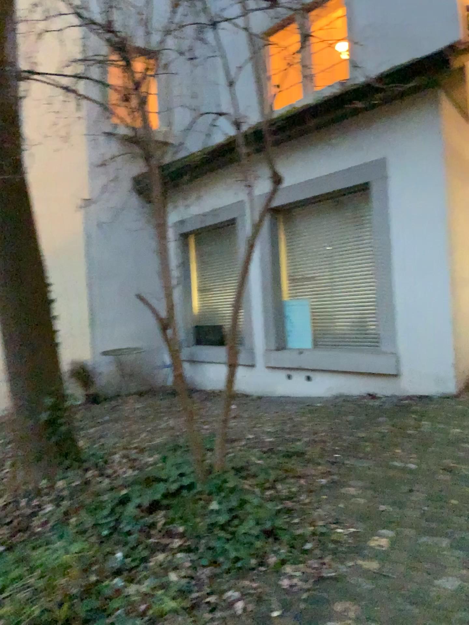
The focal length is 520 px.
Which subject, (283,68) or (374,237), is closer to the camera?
(283,68)

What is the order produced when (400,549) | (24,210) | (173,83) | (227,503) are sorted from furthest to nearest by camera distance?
1. (24,210)
2. (173,83)
3. (227,503)
4. (400,549)

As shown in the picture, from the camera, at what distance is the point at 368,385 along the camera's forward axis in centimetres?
500

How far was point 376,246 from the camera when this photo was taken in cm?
493

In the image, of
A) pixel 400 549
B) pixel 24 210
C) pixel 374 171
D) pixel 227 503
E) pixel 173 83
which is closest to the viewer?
pixel 400 549

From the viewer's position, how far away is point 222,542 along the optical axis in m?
2.45

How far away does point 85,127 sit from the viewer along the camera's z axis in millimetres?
3293

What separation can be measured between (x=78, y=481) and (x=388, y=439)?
2.15 m

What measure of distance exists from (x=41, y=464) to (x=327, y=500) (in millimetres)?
1798

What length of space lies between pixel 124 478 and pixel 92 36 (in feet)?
8.17

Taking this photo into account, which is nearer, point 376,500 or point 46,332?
point 376,500

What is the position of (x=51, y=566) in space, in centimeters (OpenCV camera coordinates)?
(-69, 99, 198)

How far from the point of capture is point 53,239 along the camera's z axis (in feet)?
11.0

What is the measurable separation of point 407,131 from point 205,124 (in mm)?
2380

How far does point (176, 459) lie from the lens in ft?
10.6

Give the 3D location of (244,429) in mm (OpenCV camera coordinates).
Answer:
(88, 1016, 4254)

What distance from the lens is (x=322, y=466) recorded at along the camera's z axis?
3.34m

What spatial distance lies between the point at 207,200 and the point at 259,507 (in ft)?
6.74

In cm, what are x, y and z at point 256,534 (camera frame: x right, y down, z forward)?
(11, 110, 250)

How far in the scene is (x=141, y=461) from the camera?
10.9 ft

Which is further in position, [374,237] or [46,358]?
[374,237]

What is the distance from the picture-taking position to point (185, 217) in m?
3.66

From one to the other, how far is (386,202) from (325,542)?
10.7 feet
